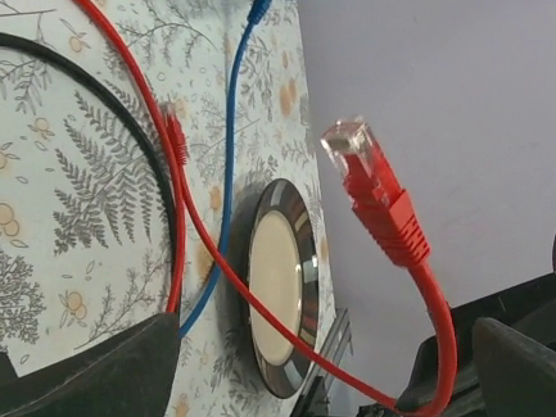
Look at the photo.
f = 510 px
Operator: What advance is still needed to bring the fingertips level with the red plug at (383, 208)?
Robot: approx. 0.7 centimeters
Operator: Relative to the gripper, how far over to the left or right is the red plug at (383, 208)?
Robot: right: 1.4 centimeters
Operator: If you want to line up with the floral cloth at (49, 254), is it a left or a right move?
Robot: left
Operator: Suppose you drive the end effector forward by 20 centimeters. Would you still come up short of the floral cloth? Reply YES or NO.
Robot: NO
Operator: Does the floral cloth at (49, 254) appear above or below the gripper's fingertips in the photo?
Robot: above
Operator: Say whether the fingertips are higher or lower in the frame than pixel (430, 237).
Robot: lower
